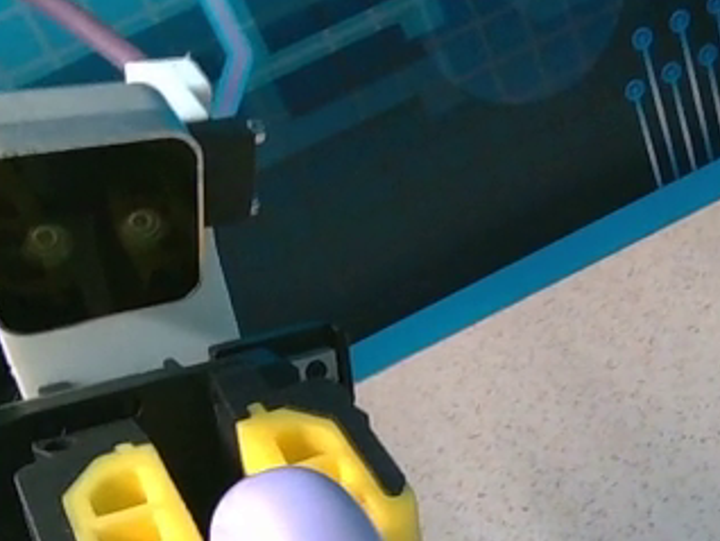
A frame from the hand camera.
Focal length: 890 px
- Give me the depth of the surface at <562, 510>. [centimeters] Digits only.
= 51.0
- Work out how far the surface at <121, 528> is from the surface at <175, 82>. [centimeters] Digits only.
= 10.2
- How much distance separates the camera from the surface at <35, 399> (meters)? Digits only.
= 0.206
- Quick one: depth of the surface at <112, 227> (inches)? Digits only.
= 7.1
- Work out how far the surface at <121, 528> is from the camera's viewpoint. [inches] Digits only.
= 6.4
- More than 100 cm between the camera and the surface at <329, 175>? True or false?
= False.
